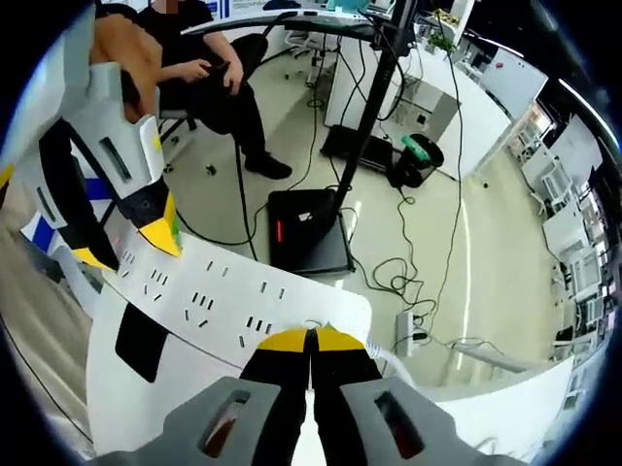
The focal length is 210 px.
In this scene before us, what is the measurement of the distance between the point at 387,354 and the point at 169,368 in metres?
0.16

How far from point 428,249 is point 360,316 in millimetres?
1104

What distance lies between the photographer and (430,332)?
2.685ft

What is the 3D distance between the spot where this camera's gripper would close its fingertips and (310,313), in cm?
1.4

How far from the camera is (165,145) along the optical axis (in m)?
1.17

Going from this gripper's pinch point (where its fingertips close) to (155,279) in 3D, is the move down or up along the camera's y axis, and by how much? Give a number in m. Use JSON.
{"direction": "up", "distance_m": 0.023}

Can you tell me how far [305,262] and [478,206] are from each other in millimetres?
1511

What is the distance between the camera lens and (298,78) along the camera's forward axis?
1.81 m

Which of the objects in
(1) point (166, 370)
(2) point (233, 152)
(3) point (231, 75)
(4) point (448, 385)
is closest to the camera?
(1) point (166, 370)

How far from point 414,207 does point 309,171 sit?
685 mm

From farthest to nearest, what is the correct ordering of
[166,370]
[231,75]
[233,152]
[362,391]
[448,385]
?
[233,152]
[448,385]
[231,75]
[166,370]
[362,391]

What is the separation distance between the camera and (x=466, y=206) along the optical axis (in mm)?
1235

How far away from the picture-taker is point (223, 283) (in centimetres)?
12.4

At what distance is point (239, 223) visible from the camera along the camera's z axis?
0.99 metres

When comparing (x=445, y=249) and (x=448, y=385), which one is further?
(x=445, y=249)

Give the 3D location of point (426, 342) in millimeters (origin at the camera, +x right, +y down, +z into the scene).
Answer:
(572, 528, 795)

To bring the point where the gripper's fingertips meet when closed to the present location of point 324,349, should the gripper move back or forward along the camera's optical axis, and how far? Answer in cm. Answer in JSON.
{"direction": "back", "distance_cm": 5.0}

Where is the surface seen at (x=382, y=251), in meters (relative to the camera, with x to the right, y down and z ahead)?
(0.363, 0.082, 0.991)

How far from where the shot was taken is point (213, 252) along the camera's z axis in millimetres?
134

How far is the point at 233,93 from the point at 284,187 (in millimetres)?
592

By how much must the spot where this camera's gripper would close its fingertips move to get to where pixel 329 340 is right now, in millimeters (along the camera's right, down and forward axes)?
(-2, -6, -40)

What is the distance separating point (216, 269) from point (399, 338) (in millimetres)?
915

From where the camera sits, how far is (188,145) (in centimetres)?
119.4

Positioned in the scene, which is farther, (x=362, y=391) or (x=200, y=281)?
(x=200, y=281)

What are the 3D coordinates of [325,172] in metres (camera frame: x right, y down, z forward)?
(0.088, -0.384, 1.197)

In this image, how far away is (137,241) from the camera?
0.415ft
